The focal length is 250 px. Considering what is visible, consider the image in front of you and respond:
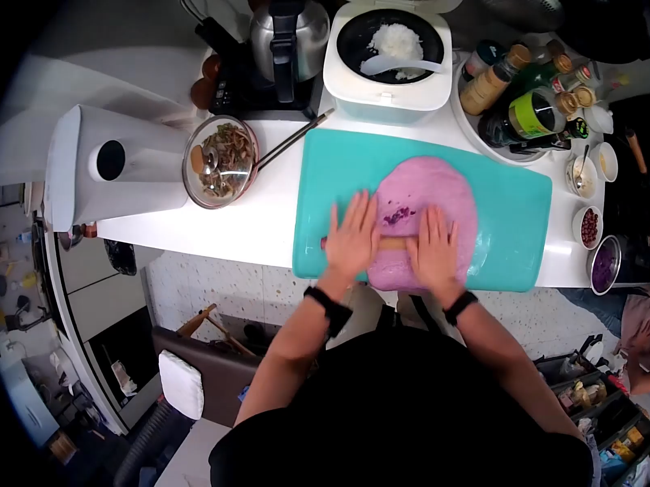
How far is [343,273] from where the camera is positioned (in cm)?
47.4

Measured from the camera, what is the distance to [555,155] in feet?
1.28

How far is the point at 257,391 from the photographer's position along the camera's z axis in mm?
282

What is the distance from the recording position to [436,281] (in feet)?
1.46

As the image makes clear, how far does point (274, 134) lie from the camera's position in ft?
1.69

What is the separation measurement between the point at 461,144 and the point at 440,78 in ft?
0.62

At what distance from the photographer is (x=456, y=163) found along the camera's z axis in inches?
18.37

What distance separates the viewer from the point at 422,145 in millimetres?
466

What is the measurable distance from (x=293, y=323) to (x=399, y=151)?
0.39 m

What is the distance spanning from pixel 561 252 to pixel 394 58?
711 millimetres

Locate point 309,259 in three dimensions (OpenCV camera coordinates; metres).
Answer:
(-0.034, 0.035, 0.545)

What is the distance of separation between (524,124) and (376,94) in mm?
243

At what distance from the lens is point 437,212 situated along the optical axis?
1.442ft

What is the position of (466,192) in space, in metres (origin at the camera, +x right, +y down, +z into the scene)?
(0.293, -0.108, 0.454)

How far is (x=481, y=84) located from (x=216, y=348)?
4.559 ft

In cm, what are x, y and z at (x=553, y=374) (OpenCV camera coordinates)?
(185.9, 112.9, 119.8)

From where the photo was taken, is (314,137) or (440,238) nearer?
(440,238)

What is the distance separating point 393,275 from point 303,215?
231mm

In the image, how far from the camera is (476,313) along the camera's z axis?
377 mm
